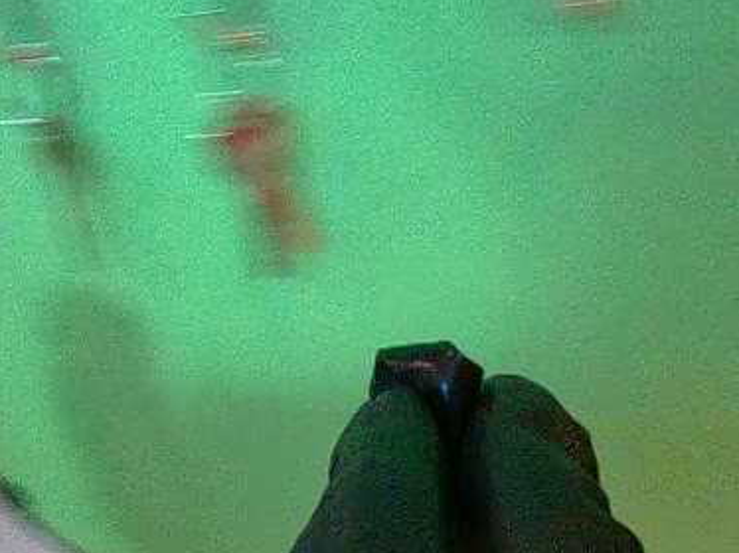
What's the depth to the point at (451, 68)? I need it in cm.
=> Looks like 16.7 centimeters.
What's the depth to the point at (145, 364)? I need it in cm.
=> Looks like 29.5 centimeters.
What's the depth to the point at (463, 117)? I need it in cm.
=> Looks like 17.1 centimeters.
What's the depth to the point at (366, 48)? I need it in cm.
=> Looks like 17.7 centimeters.
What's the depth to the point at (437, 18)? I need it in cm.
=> Looks like 16.4 centimeters.
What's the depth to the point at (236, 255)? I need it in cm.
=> Looks like 23.4 centimeters.
